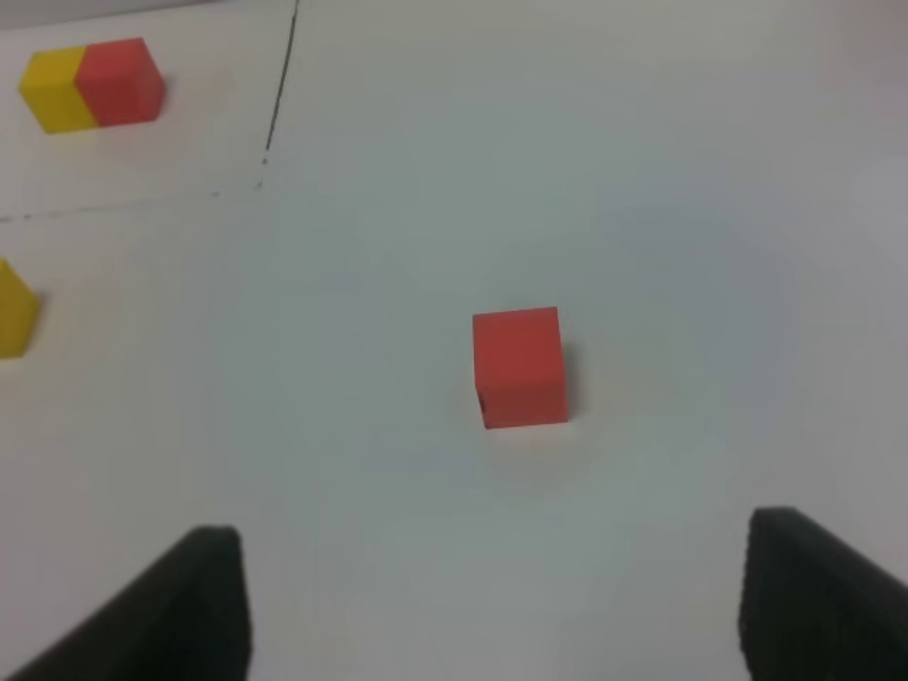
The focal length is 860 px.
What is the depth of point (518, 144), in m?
0.515
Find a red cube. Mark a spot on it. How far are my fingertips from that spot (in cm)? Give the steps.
Where the fingertips would meet: pixel (474, 556), depth ≈ 12.0 cm
Red cube: pixel (518, 361), depth ≈ 37.0 cm
Forward = object depth - fingertip depth = 37.0 - 12.0 = 25.0 cm
Right of the fingertips ≈ 2.4 cm
Down from the fingertips ≈ -2.2 cm
Distance = √(forward² + right² + down²) = √(25.0² + 2.4² + (-2.2)²) = 25.2 cm
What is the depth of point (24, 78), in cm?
54.2
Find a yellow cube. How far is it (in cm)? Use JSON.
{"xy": [51, 95], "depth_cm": 54.0}
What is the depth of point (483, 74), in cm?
56.0
